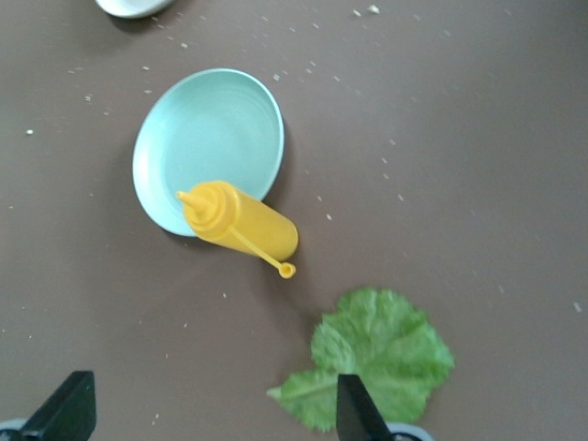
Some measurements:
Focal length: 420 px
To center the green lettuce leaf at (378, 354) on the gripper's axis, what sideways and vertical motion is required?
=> Right by 0.13 meters and down by 0.07 meters.
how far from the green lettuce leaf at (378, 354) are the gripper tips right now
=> About 0.25 meters.
